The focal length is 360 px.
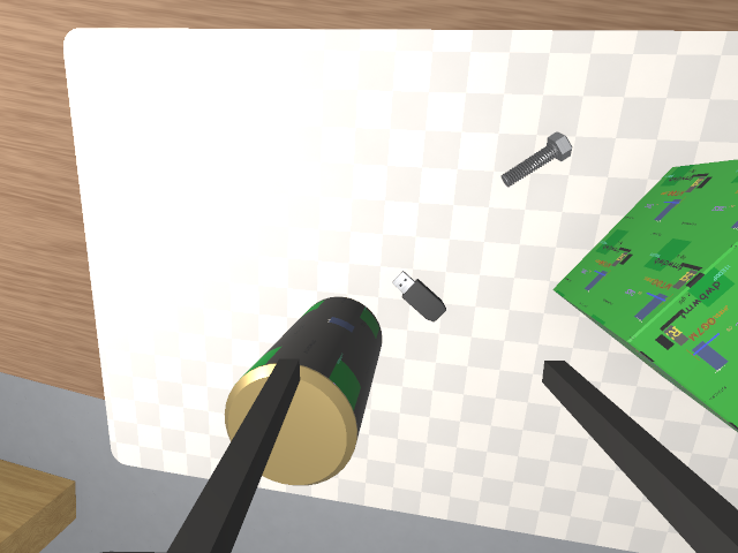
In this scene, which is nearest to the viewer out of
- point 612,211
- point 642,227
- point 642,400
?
point 642,227

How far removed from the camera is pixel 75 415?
1.450 meters

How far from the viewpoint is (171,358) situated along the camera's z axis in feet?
1.024

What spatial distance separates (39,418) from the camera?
1.481 m

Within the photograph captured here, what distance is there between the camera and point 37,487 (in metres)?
1.466

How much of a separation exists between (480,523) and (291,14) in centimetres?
42.1

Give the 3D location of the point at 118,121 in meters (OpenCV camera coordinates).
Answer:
(-0.192, -0.119, 0.272)

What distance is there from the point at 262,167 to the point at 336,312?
123mm

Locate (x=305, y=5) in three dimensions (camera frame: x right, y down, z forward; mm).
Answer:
(-43, -182, 239)

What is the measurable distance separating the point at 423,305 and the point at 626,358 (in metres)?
0.151

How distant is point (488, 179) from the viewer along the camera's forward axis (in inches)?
9.61

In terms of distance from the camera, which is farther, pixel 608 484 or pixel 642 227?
pixel 608 484

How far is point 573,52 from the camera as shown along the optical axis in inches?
8.72

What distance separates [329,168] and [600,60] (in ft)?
0.606

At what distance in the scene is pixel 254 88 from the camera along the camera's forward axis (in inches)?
9.95

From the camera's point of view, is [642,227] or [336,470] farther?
[642,227]

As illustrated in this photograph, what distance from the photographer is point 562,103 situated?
228 millimetres
